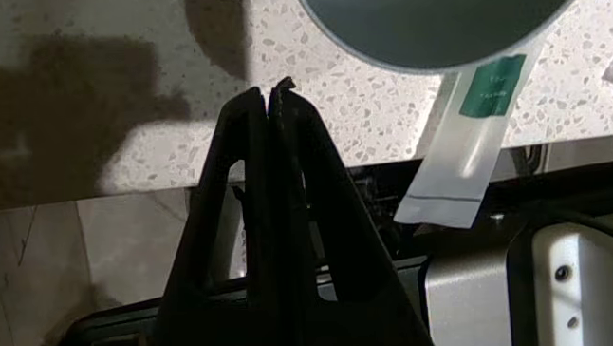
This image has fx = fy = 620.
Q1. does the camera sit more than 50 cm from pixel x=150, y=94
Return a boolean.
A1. false

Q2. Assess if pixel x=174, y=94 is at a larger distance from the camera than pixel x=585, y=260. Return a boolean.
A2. false

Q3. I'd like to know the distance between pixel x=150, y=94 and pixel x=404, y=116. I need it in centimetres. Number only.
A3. 11

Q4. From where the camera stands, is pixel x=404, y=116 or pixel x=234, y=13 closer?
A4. pixel x=234, y=13

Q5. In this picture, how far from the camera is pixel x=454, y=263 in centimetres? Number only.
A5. 38

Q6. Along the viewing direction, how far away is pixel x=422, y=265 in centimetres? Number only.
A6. 38

